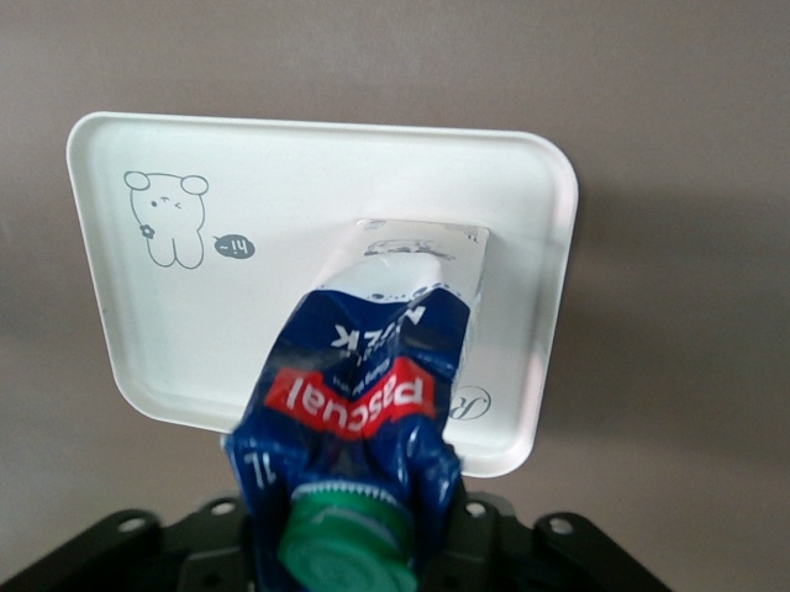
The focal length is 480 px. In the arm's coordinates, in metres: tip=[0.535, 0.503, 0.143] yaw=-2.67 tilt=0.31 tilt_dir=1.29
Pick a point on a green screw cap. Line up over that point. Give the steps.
Green screw cap: pixel (347, 542)
Where the gripper would land: (428, 315)
Offset right in the image ≈ 0.013 m (measured parallel to the ground, though from here the point appears left of the landing spot)
Offset up in the image ≈ 0.032 m (measured parallel to the ground, though from here the point appears below the landing spot)
Image right, in the arm's axes = (cos(yaw), sin(yaw)) = (cos(-2.67), sin(-2.67)) = (-0.891, -0.454)
Image up, in the arm's axes = (-sin(yaw), cos(yaw)) = (0.454, -0.891)
Move = offset right × image right + offset up × image up = 0.013 × (-0.891, -0.454) + 0.032 × (0.454, -0.891) = (0.003, -0.034) m
New position = tip + move = (0.535, 0.503) + (0.003, -0.034) = (0.538, 0.469) m
Length of the move = √(0.003² + (-0.034)²) = 0.034 m
Lined up before moving (within 0.02 m)? 0.034 ≥ 0.02, so no
